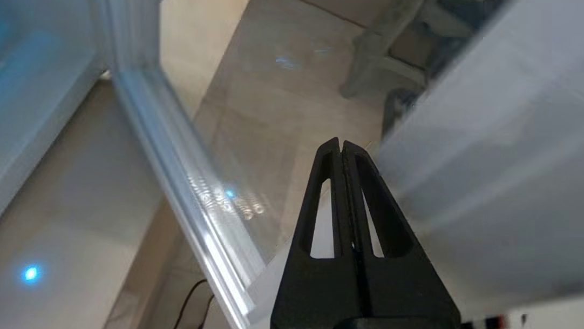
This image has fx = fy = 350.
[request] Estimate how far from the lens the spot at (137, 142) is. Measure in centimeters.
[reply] Looks like 44.0 cm.
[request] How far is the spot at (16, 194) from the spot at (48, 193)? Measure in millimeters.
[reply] About 26 mm, straight-line.
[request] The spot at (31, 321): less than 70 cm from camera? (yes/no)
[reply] yes
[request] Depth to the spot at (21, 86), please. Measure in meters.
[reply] Roughly 0.376 m.
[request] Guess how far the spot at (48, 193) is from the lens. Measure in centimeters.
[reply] Estimated at 37.5 cm.
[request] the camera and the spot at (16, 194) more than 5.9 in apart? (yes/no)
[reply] yes
